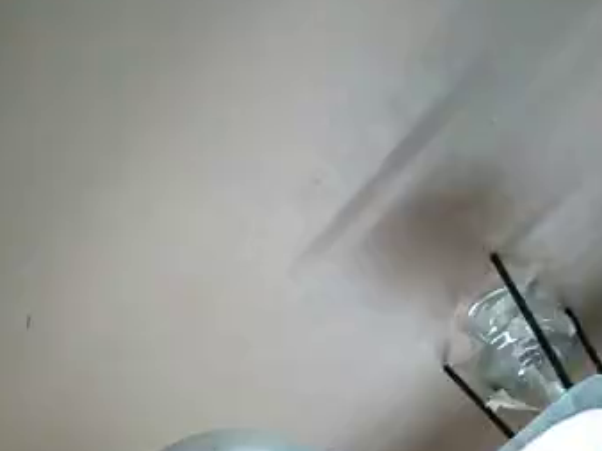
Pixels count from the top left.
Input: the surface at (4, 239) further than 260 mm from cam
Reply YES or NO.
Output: YES
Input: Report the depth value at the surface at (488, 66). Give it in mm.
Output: 394 mm
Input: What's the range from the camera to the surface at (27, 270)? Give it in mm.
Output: 386 mm
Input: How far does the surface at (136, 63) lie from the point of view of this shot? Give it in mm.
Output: 338 mm
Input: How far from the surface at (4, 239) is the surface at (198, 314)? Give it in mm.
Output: 124 mm
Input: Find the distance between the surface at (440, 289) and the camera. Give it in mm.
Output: 491 mm
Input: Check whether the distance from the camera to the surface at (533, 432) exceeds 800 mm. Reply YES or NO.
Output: NO
